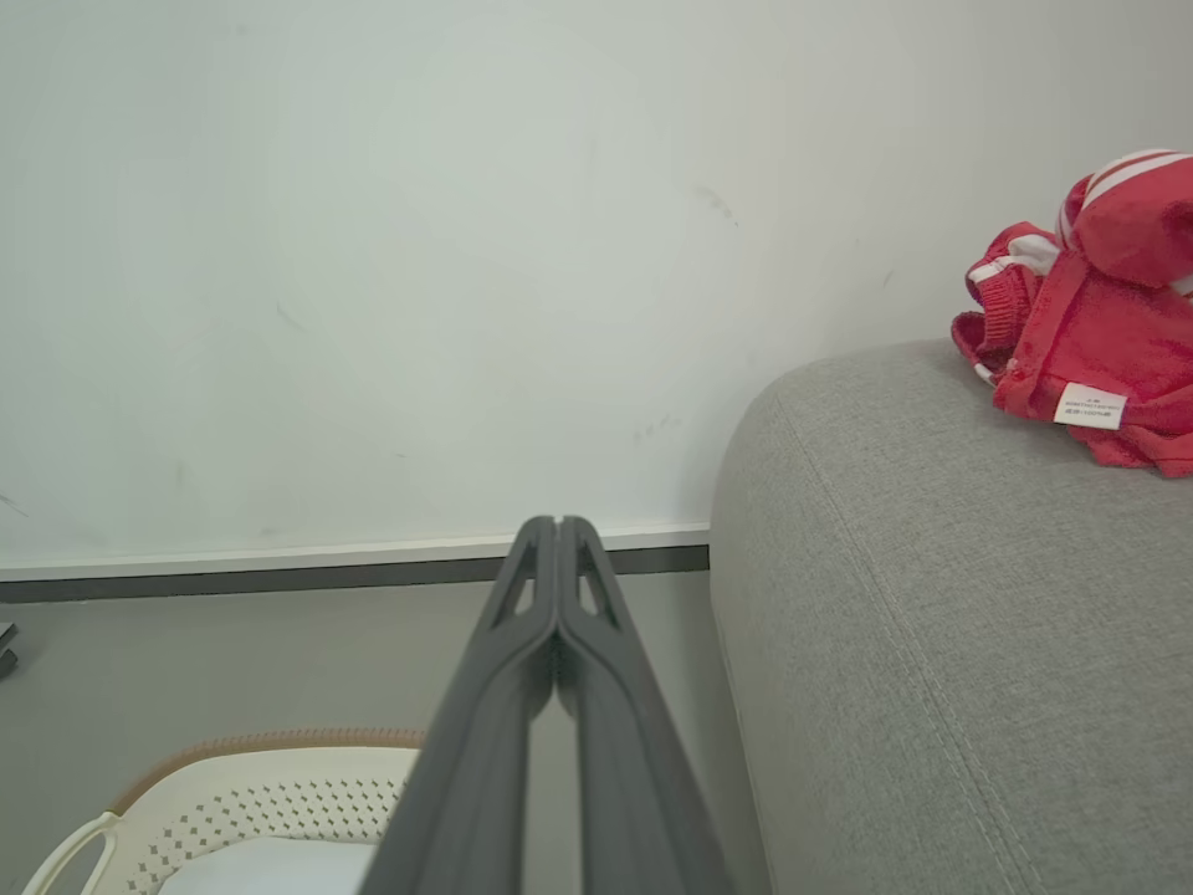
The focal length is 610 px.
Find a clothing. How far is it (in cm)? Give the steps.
Position in the image: (1181, 306)
Opposite edges: (1154, 466), (1168, 151)
Apparent span = sqrt((1168 - 1154)**2 + (466 - 151)**2) = 315 px
Actual span ~ 14.6 cm
Depth = focal length * actual span / apparent span = 610 * 14.6 / 315 = 28.3 cm
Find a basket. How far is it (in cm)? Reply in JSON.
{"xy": [297, 784], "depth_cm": 48.1}
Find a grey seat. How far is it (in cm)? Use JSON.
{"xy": [1043, 635], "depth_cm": 23.4}
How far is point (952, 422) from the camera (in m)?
0.348
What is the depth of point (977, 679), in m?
0.235
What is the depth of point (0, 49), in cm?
48.4
